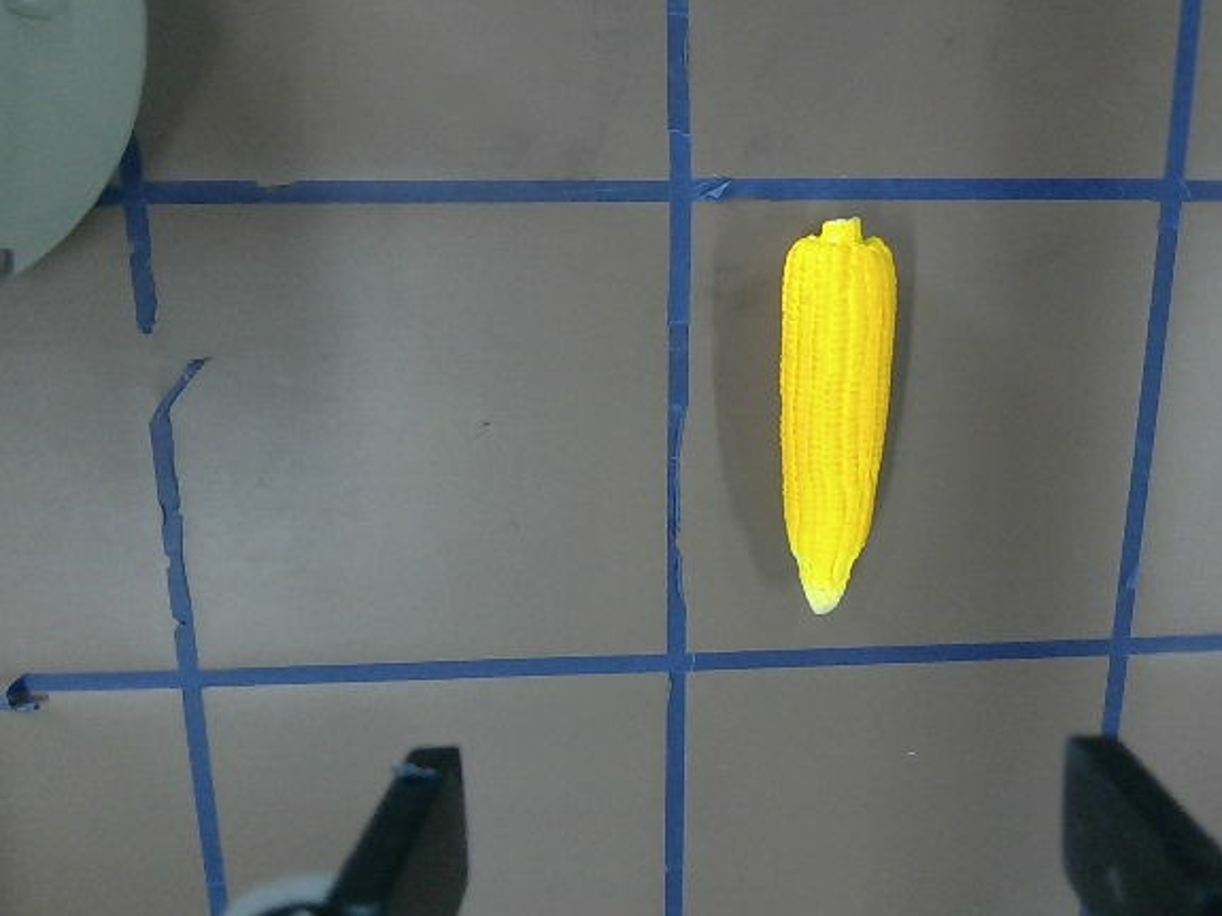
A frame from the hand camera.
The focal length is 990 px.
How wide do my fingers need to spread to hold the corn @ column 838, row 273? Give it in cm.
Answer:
4.7cm or so.
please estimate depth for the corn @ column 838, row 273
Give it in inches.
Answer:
It's 16.7in away.
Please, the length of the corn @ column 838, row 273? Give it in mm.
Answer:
I'd say 185mm.
